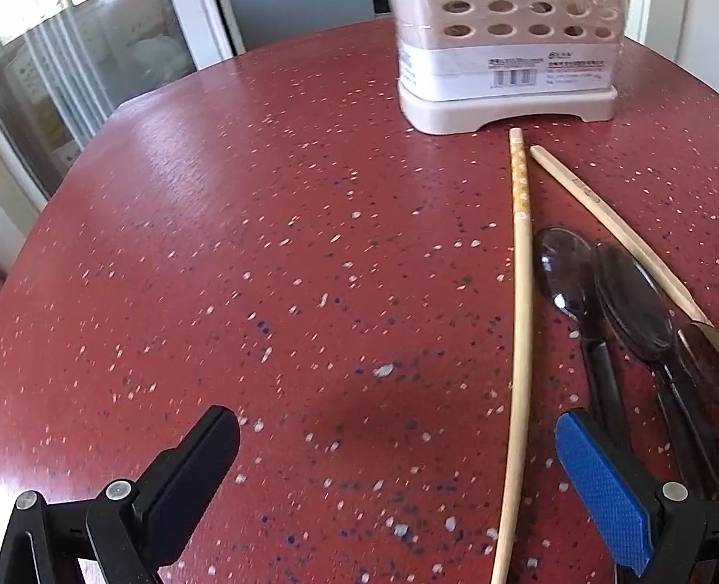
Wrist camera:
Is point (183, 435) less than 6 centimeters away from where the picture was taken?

No

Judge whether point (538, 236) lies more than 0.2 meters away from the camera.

No

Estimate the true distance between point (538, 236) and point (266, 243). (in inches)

5.1 inches

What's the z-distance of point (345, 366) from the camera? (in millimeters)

140 millimeters

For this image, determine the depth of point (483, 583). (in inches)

3.3 inches

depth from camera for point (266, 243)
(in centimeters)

18.9 centimeters

